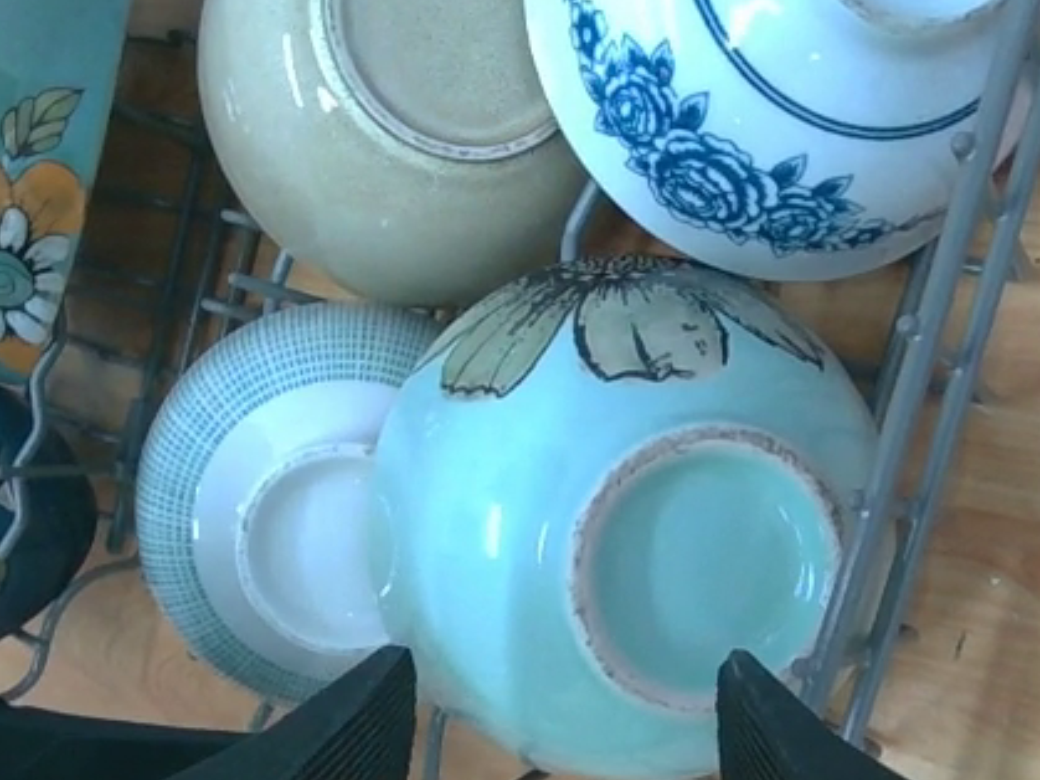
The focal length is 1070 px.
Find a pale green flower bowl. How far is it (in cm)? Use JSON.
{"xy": [626, 448], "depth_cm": 18.4}
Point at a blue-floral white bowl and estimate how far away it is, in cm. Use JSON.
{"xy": [758, 65], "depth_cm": 18.9}
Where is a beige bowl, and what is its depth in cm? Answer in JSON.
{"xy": [400, 165], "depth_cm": 22.8}
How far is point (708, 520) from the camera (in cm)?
18.5
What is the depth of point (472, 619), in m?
0.205
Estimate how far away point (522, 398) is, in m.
0.197
